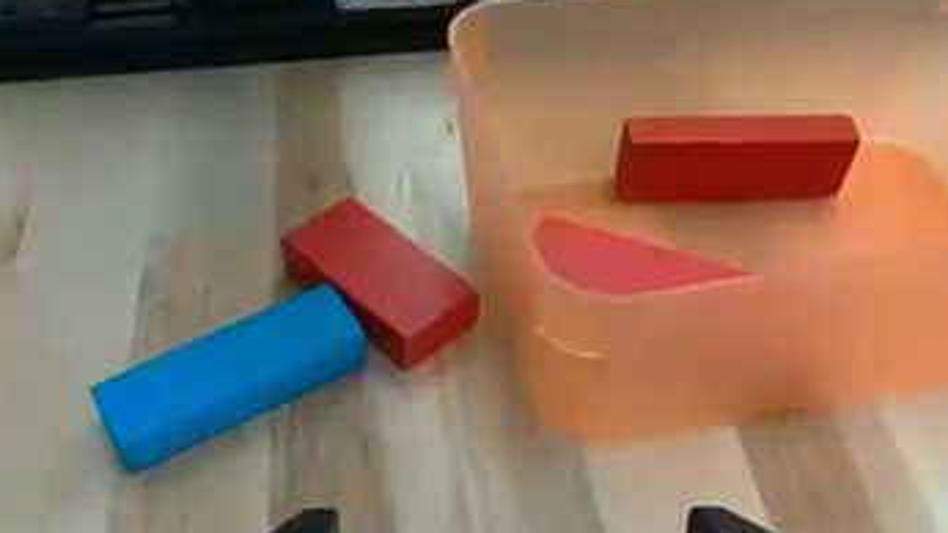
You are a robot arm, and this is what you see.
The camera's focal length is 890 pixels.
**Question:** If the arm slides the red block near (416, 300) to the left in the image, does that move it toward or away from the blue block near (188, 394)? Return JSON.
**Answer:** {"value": "toward"}

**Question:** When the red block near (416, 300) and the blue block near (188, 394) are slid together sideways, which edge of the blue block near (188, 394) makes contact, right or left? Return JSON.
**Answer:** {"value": "right"}

